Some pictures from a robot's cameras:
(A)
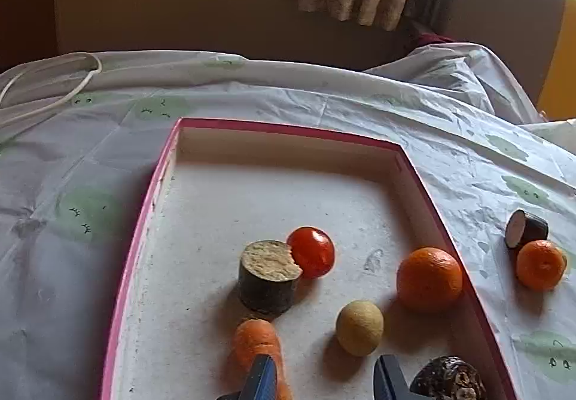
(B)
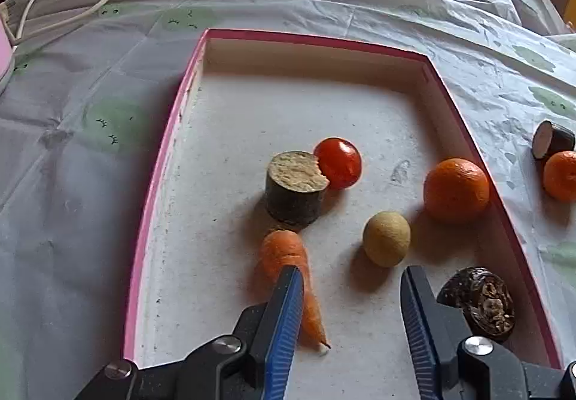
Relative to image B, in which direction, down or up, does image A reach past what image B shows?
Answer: up
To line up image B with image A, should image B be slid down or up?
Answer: down
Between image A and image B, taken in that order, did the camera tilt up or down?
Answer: down
